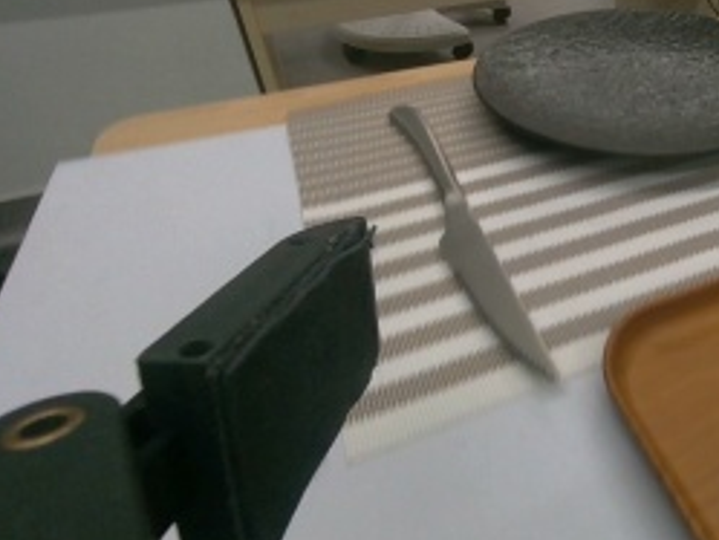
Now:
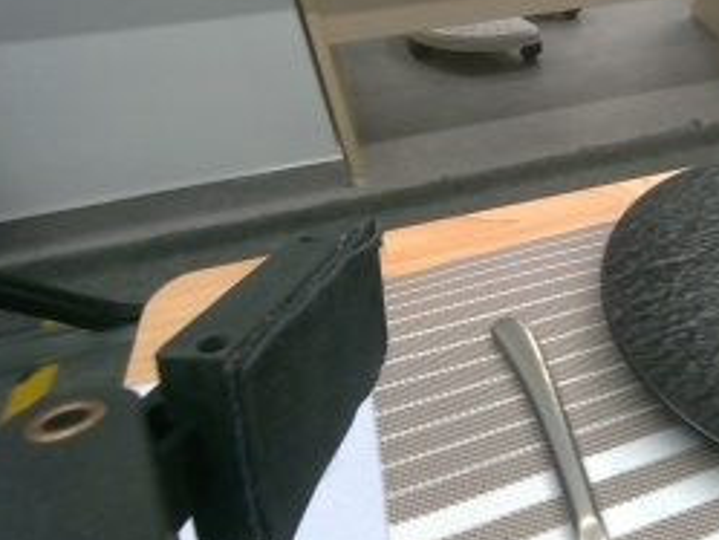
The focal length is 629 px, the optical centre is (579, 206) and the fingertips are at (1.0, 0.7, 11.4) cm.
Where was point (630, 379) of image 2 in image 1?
[498, 134]
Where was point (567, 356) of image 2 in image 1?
[449, 127]
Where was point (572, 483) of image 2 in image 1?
[443, 180]
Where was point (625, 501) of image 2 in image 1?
[483, 190]
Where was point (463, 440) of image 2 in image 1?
[362, 170]
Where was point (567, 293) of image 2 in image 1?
[452, 97]
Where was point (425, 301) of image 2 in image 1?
[337, 116]
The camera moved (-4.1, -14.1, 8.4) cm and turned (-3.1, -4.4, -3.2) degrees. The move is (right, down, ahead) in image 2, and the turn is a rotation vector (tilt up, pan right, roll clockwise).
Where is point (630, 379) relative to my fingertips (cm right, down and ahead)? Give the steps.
In image 1: (498, 134)
Lens distortion: small
Without the rotation = (498, 134) rotated by (3.1, 4.4, 3.2) degrees = (551, 97)
Shift in y = 97 - 379 = -282 px
Pixels from centre = 97 - 206 = -109 px
Depth = (focal length * move down - pixels from centre * move ahead) / shift = (629 * (-14.1) - (-109) * 8.4) / (-282) = (-8868.9 - (-915.6)) / (-282) = -7953.3 / (-282) = 28.2 cm
Right of the camera = (x - centre x) * depth / focal length = (630 - 579) * 28.2 / 629 = 2.3 cm
Down from the camera = (y - centre y) * depth / focal length = (379 - 206) * 28.2 / 629 = 7.8 cm
From the fingertips = (right, down, depth) - fingertips = (2.3, 7.8, 28.2) - (1.0, 0.7, 11.4) = (1.3, 7.1, 16.8) cm
Would the fingertips close on that exact spot? no
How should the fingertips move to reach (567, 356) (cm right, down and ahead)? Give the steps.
In image 1: (449, 127)
Lens distortion: small
Without the rotation = (449, 127) rotated by (3.1, 4.4, 3.2) degrees = (503, 88)
Shift in y = 88 - 356 = -268 px
Pixels from centre = 88 - 206 = -118 px
Depth = (focal length * move down - pixels from centre * move ahead) / shift = (629 * (-14.1) - (-118) * 8.4) / (-268) = (-8868.9 - (-991.2)) / (-268) = -7877.7 / (-268) = 29.4 cm
Right of the camera = (x - centre x) * depth / focal length = (567 - 579) * 29.4 / 629 = -0.6 cm
Down from the camera = (y - centre y) * depth / focal length = (356 - 206) * 29.4 / 629 = 7.0 cm
From the fingertips = (right, down, depth) - fingertips = (-0.6, 7.0, 29.4) - (1.0, 0.7, 11.4) = (-1.6, 6.3, 18.0) cm
Would the fingertips close on that exact spot? no
